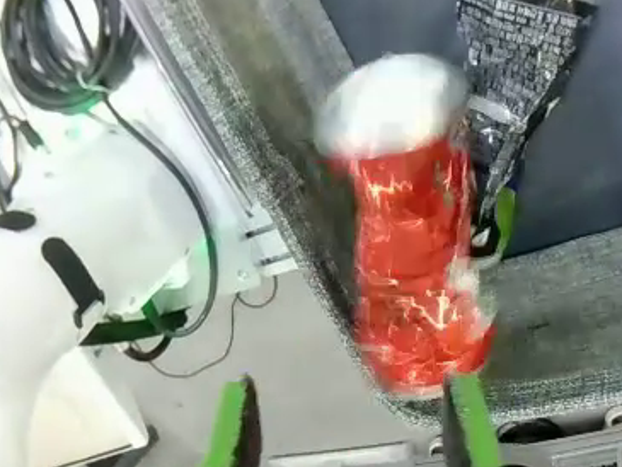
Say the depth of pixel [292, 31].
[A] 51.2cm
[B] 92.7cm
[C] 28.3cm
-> [C] 28.3cm
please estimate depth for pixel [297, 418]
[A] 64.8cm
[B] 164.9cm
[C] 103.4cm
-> [B] 164.9cm
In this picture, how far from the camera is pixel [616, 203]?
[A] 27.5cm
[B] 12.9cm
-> [A] 27.5cm
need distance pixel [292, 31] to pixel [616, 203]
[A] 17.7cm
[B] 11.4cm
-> [A] 17.7cm
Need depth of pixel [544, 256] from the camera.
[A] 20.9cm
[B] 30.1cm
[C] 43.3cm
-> [B] 30.1cm
